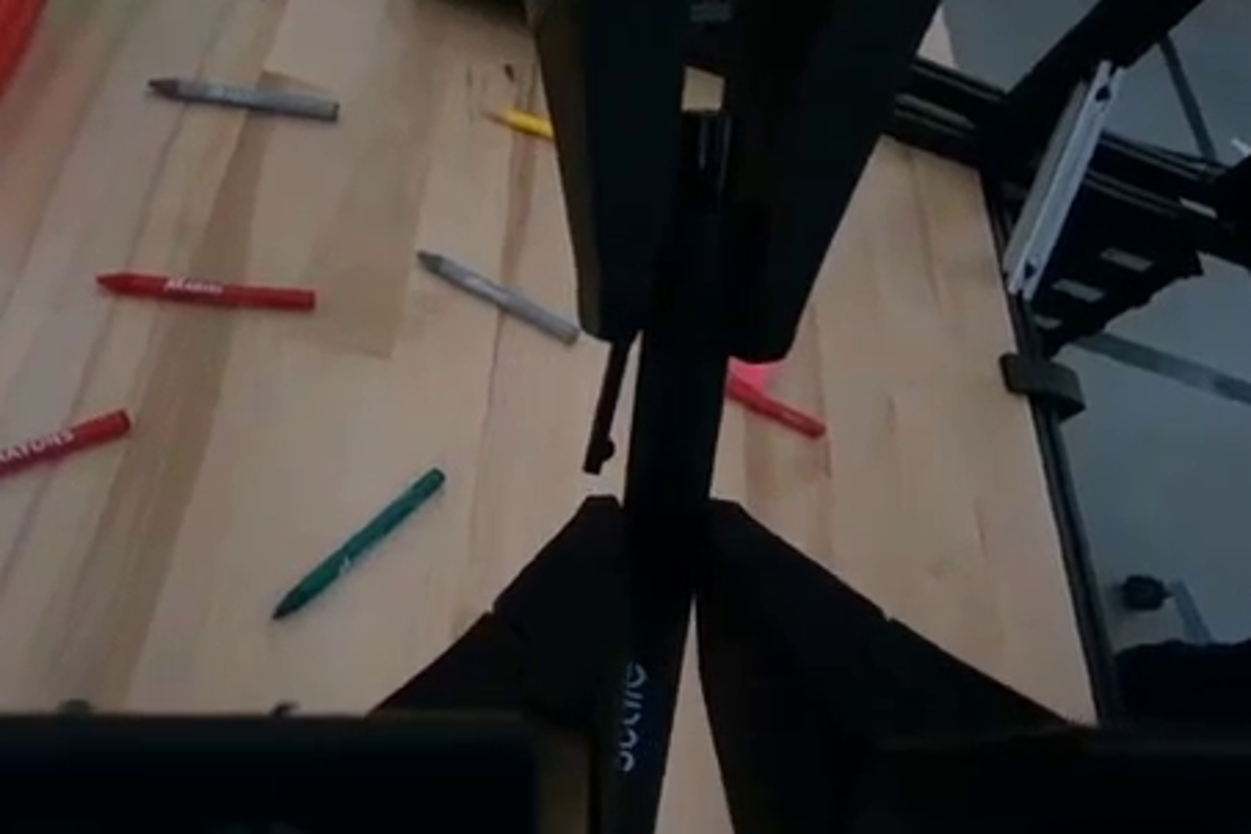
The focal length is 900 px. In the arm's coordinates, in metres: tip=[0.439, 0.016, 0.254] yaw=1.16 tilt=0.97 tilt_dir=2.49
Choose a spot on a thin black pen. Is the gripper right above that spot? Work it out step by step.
Thin black pen: pixel (661, 448)
Going straight down, the gripper lands at: (674, 553)
Error right in the picture ≈ -0.009 m
Error up in the picture ≈ 0.004 m
Picture right, in the arm's axes = (cos(yaw), sin(yaw)) = (cos(1.16), sin(1.16)) = (0.399, 0.917)
Picture up, in the arm's axes = (-sin(yaw), cos(yaw)) = (-0.917, 0.399)
Move = error right × picture right + error up × picture up = -0.009 × (0.399, 0.917) + 0.004 × (-0.917, 0.399) = (-0.007, -0.007) m
Target = tip + move = (0.439, 0.016) + (-0.007, -0.007) = (0.432, 0.009) m
Distance to move = √((-0.007)² + (-0.007)²) = 0.010 m
Lined up (within 0.02 m)? 0.010 < 0.02, so yes
